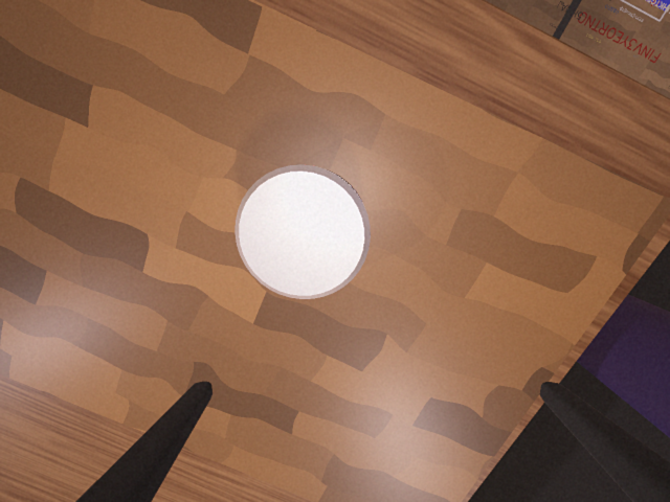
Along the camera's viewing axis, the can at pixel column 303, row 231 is 18.6 cm out.
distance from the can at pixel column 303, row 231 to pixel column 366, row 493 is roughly 25.0 cm
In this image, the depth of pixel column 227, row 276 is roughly 23.4 cm.
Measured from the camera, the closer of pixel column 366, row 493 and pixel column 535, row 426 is pixel column 366, row 493.
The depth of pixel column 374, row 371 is 24.6 cm.
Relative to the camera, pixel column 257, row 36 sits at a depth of 19.5 cm.
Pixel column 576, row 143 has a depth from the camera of 19.9 cm.
